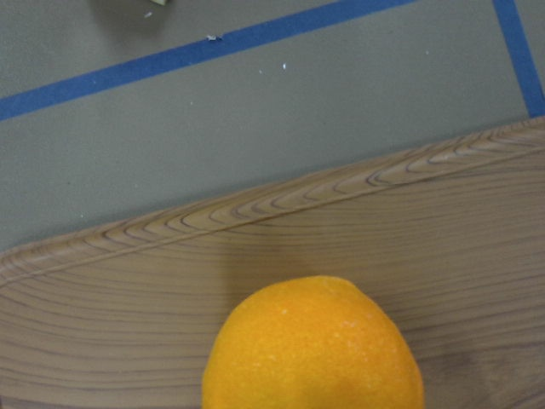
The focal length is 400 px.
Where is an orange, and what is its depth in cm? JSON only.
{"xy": [307, 344], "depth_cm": 12.2}
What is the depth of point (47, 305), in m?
0.167
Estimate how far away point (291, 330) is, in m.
0.124
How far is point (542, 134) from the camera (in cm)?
17.1
